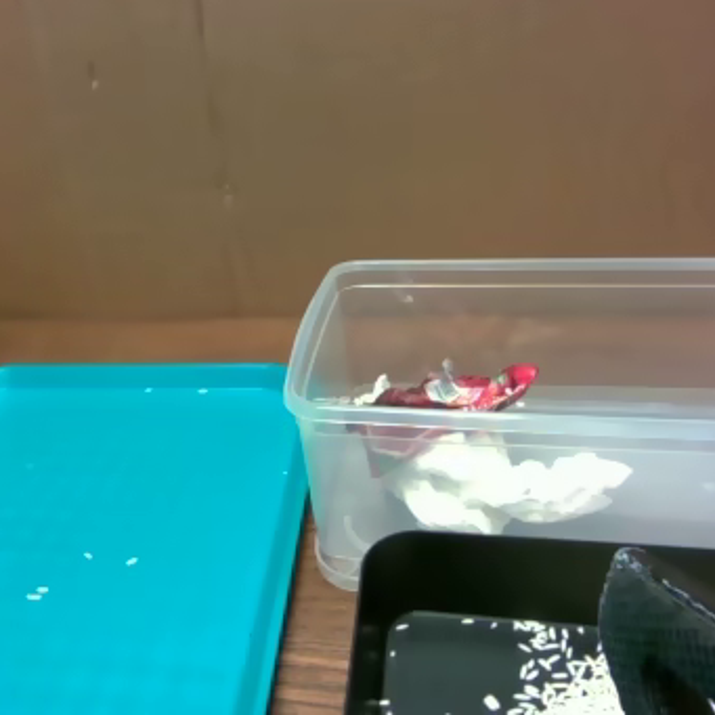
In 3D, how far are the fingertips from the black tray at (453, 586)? 245 millimetres, roughly.
